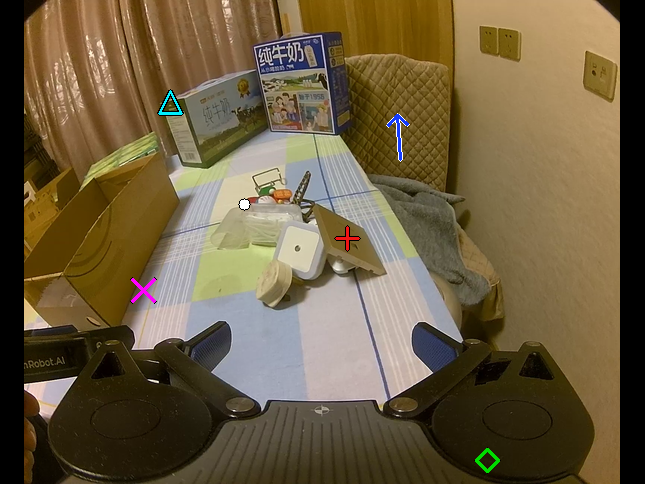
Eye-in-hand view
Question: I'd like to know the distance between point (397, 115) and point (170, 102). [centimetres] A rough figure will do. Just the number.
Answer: 65

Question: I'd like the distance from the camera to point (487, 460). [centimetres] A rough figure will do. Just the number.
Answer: 3

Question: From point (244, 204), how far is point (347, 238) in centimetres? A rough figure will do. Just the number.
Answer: 25

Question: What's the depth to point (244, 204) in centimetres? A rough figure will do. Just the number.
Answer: 50

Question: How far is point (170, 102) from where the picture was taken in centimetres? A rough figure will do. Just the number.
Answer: 54

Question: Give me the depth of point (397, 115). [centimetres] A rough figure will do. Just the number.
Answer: 76

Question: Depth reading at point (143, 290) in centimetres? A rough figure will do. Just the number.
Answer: 38

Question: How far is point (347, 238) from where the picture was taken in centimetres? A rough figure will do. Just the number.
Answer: 34

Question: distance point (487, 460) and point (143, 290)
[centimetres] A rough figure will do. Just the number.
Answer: 47

